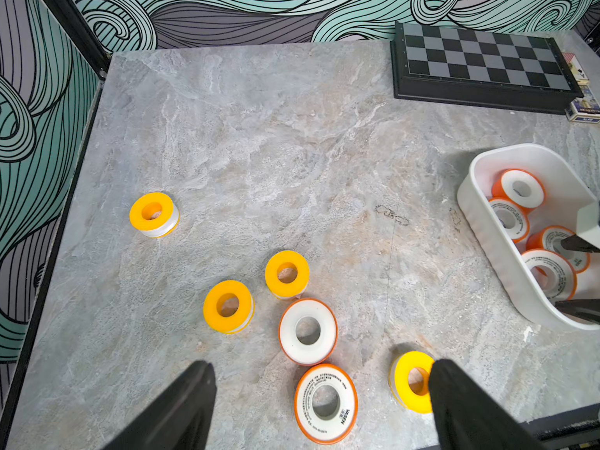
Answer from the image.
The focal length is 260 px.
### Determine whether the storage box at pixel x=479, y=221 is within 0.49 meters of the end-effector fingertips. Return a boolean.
true

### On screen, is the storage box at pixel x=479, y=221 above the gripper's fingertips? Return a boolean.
true

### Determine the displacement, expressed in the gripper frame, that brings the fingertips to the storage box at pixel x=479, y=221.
0.233 meters to the right, then 0.087 meters down, then 0.280 meters forward

